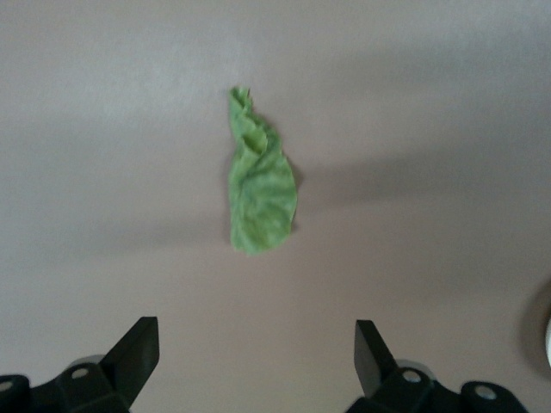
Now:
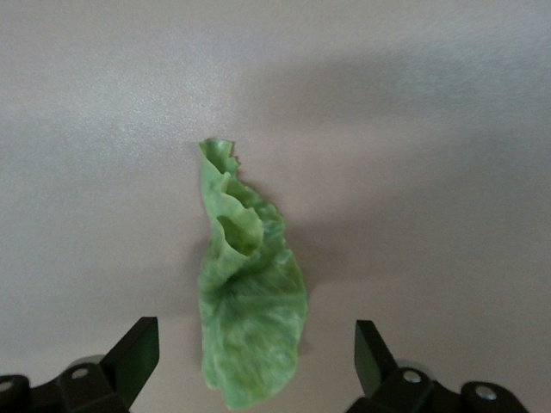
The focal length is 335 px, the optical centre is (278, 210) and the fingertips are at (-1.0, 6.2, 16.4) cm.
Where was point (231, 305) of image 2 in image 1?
[248, 192]
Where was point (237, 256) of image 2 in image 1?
[252, 156]
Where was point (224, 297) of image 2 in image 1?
[244, 187]
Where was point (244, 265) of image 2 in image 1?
[257, 164]
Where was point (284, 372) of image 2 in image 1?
[281, 235]
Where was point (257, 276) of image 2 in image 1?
[264, 174]
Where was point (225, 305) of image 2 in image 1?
[245, 193]
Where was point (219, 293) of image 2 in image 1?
[241, 184]
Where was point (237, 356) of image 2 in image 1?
[252, 225]
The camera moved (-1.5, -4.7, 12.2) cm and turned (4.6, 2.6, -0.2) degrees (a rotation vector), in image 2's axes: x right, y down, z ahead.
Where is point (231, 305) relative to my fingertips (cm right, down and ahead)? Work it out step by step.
Same point in image 1: (248, 192)
Lens distortion: small
Without the rotation = (248, 192) rotated by (-4.6, -2.6, 0.2) degrees = (233, 219)
Parallax in y = 219 − 305 = -86 px
Pixels from centre = 219 − 210 = 9 px
Depth = (focal length × move down − pixels from centre × move ahead) / parallax = (335 × (-4.7) − 9 × 12.2) / (-86) = (-1574.5 − 109.8) / (-86) = -1684.3 / (-86) = 19.6 cm
Right of the camera = (x − centre x) × depth / focal length = (231 − 278) × 19.6 / 335 = -2.7 cm
Down from the camera = (y − centre y) × depth / focal length = (305 − 210) × 19.6 / 335 = 5.6 cm
Offset = (right, down, depth) − fingertips = (-2.7, 5.6, 19.6) − (-1.0, 6.2, 16.4) = (-1.7, -0.6, 3.2) cm
Is that point where the fingertips would close? no
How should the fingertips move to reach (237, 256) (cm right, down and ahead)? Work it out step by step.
Same point in image 1: (252, 156)
Lens distortion: small
Without the rotation = (252, 156) rotated by (-4.6, -2.6, 0.2) degrees = (237, 183)
Parallax in y = 183 − 256 = -73 px
Pixels from centre = 183 − 210 = -27 px
Depth = (focal length × move down − pixels from centre × move ahead) / parallax = (335 × (-4.7) − (-27) × 12.2) / (-73) = (-1574.5 − (-329.4)) / (-73) = -1245.1 / (-73) = 17.1 cm
Right of the camera = (x − centre x) × depth / focal length = (237 − 278) × 17.1 / 335 = -2.1 cm
Down from the camera = (y − centre y) × depth / focal length = (256 − 210) × 17.1 / 335 = 2.3 cm
Offset = (right, down, depth) − fingertips = (-2.1, 2.3, 17.1) − (-1.0, 6.2, 16.4) = (-1.1, -3.9, 0.7) cm
Is that point where the fingertips would close? no
